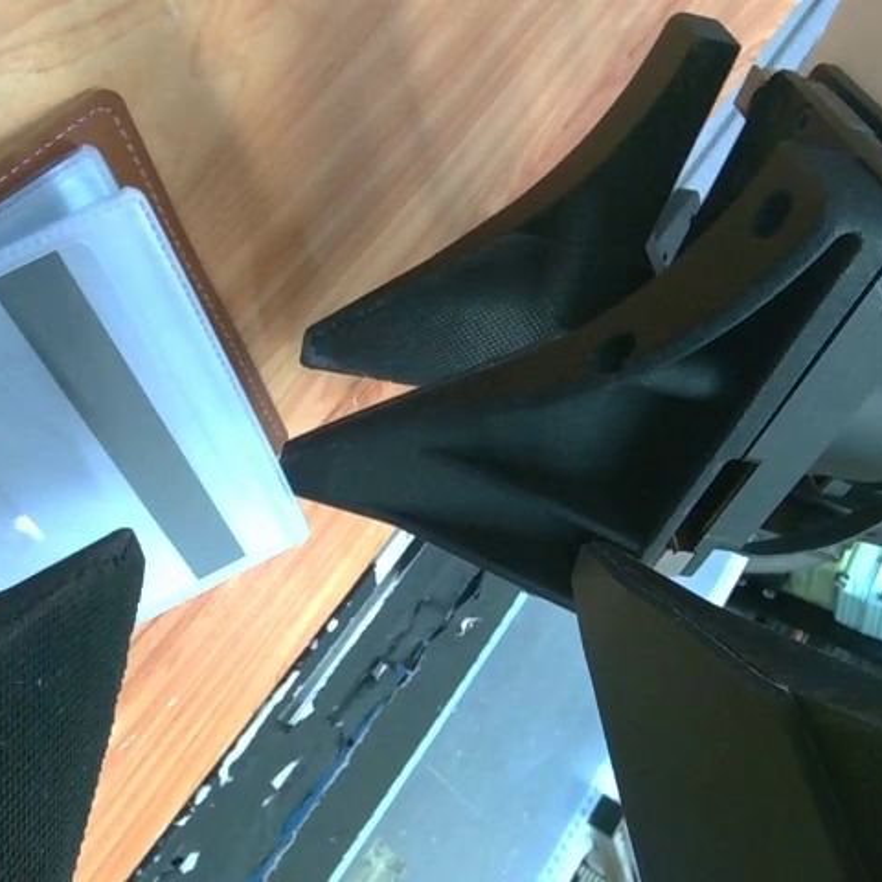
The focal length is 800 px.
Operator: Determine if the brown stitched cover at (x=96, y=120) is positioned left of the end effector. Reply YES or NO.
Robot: YES
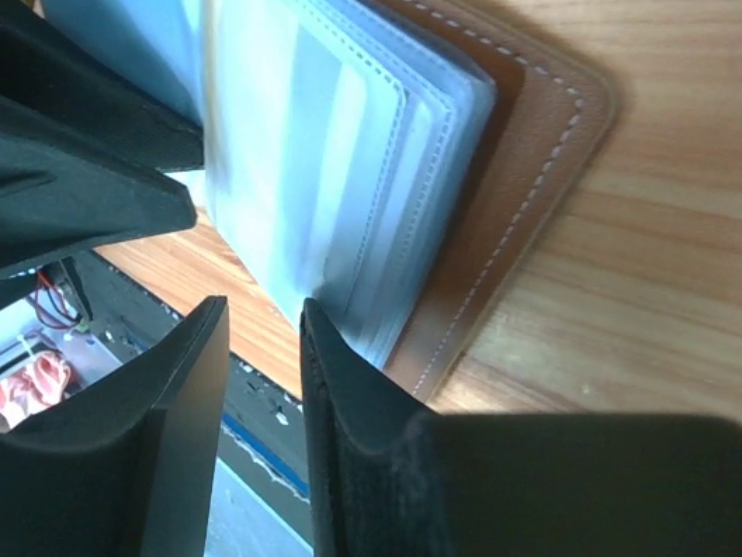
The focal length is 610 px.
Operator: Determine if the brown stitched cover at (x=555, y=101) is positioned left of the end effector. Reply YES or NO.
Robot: NO
